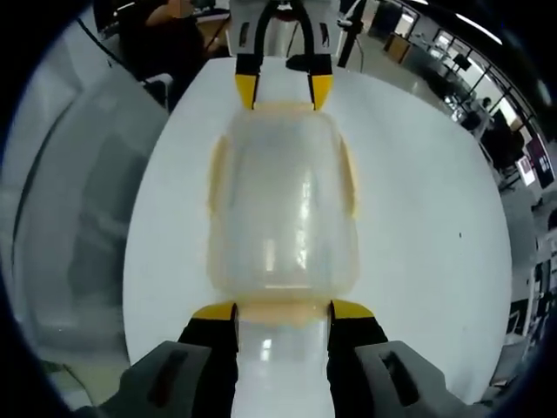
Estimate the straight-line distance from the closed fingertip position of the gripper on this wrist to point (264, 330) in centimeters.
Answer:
9.5

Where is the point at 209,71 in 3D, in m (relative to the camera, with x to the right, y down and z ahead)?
(-0.180, -0.355, 0.334)

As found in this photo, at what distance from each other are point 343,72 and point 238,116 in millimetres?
361

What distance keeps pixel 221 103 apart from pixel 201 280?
0.301 m

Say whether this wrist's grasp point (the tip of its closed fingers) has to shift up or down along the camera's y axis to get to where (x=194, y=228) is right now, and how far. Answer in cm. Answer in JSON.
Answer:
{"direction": "up", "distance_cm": 3.7}

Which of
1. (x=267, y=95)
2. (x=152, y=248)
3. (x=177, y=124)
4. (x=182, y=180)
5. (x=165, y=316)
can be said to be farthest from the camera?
(x=267, y=95)

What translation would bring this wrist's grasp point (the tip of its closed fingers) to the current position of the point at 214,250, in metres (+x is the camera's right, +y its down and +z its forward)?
(-0.085, -0.015, 0.064)

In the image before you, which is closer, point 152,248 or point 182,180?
point 152,248

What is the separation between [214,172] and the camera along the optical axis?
23.3cm

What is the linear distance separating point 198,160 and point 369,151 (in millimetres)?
275

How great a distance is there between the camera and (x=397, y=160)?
28.4cm

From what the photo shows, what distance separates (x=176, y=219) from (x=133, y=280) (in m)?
0.107

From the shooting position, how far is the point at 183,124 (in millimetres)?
262

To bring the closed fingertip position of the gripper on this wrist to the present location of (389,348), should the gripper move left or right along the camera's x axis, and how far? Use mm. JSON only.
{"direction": "right", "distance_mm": 32}

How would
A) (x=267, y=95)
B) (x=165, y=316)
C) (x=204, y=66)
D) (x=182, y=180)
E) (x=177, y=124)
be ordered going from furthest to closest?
(x=204, y=66), (x=267, y=95), (x=177, y=124), (x=182, y=180), (x=165, y=316)

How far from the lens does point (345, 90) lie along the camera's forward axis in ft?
1.141

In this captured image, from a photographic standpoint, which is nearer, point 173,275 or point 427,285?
point 173,275

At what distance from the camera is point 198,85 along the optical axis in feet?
1.011

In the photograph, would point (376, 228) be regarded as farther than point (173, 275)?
Yes

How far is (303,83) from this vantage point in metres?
0.335

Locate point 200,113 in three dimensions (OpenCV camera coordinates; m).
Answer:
(-0.145, -0.180, 0.274)

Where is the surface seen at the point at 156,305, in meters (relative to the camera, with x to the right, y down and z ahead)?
(-0.155, 0.113, 0.169)

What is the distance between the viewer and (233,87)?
309 millimetres

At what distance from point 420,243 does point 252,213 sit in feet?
0.860

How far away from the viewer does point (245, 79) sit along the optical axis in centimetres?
14.0

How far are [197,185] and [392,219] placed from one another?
0.280 metres

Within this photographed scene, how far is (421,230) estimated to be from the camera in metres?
0.240
